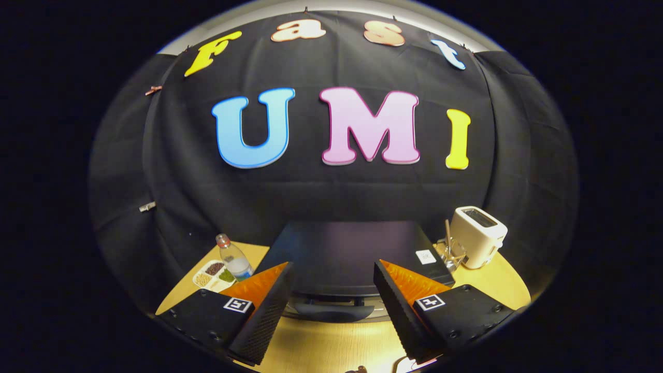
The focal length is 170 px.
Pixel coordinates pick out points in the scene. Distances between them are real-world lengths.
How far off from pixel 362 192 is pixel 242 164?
43.9 cm

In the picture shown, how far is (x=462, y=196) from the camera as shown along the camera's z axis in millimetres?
646

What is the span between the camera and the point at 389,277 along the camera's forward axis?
0.353 ft

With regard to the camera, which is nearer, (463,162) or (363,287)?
(363,287)

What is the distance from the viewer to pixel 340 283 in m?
0.219

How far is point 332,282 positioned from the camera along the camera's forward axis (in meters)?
0.219

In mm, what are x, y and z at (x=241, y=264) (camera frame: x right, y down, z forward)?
(-213, 184, 305)

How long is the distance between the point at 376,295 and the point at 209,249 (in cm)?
75.5

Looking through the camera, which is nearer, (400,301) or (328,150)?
(400,301)

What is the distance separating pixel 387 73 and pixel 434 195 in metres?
0.594

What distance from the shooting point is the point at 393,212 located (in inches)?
24.53

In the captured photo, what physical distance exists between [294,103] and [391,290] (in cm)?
59.9

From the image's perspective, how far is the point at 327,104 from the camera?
494 mm

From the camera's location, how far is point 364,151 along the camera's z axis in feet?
1.798

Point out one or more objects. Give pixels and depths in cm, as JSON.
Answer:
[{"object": "toaster oven", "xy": [352, 259], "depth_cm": 27.2}]

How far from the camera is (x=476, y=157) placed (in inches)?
23.69

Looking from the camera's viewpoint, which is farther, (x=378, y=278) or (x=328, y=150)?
(x=328, y=150)

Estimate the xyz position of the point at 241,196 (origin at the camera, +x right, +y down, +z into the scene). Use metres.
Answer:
(-0.346, 0.012, 0.555)
